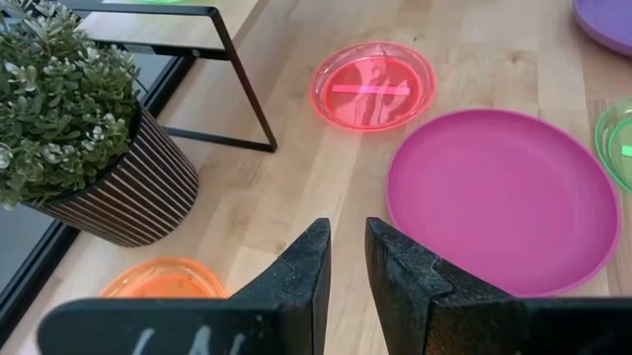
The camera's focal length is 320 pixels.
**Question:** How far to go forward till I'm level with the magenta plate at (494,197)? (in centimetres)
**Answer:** Around 18.7 cm to go.

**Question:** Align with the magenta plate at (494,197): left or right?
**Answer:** From what I can see, right.

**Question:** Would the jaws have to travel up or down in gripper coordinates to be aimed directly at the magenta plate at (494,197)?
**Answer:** Shift down.

